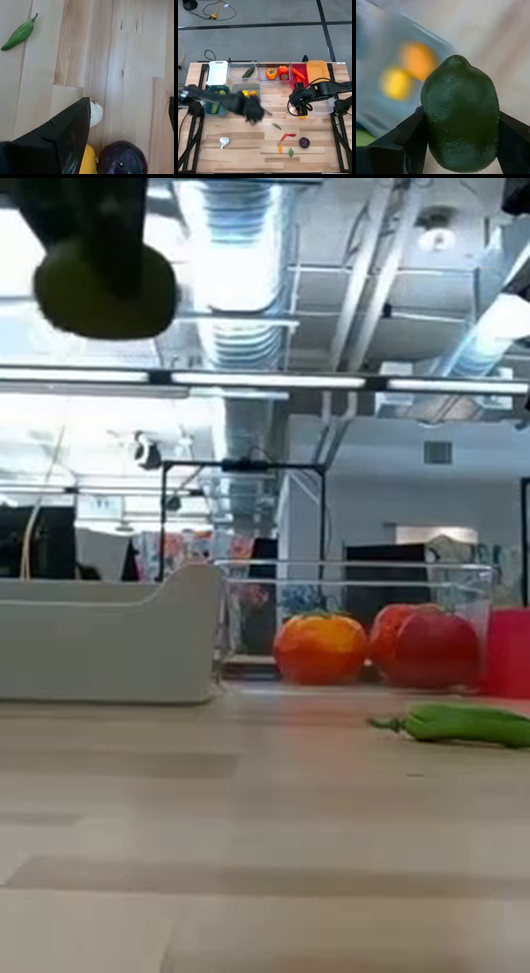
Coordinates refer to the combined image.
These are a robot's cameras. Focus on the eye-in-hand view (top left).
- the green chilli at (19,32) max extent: 59 mm
